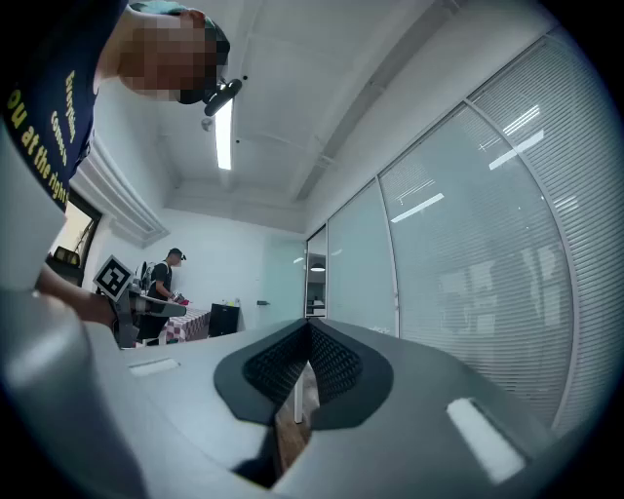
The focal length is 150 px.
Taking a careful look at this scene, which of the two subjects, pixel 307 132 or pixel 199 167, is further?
pixel 199 167

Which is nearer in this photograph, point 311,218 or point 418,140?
point 418,140

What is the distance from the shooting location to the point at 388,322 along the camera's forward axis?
1.036 metres

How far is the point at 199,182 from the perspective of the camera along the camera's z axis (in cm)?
268.5

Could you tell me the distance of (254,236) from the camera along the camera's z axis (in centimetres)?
278.3

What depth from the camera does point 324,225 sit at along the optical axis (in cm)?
250.8

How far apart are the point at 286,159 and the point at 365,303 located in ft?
8.788

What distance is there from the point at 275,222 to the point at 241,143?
5.538ft

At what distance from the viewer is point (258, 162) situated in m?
2.517

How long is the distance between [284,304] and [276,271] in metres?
0.643

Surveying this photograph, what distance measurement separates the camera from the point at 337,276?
1844 millimetres

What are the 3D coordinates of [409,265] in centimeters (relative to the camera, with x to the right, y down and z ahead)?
(72.9, 14.5, 97.2)

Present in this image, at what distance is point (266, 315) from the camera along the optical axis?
2433 mm

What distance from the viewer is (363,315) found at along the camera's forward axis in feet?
4.300

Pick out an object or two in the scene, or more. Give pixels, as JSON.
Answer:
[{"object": "person", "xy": [167, 277]}]

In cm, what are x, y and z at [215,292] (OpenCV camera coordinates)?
(-165.3, 80.8, 221.1)

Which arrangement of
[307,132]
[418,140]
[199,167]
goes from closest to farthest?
[418,140], [307,132], [199,167]

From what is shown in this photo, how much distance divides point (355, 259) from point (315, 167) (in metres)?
2.115
